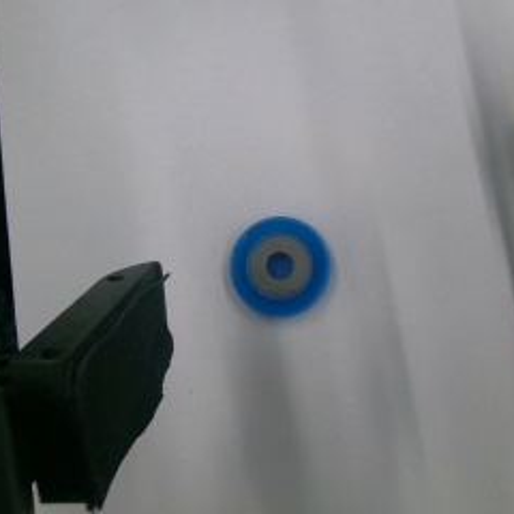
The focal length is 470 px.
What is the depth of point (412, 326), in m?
0.14
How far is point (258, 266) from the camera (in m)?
0.13
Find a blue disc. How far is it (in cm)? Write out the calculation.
Pixel: (279, 253)
Opposite edges: (232, 266), (330, 266)
Size in the image = 330 - 232 = 98 px
Real size ~ 2.8 cm
Distance from the camera = focal length * real size / size in the image = 470 * 2.8 / 98 = 13.4 cm
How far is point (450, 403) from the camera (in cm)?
14.0
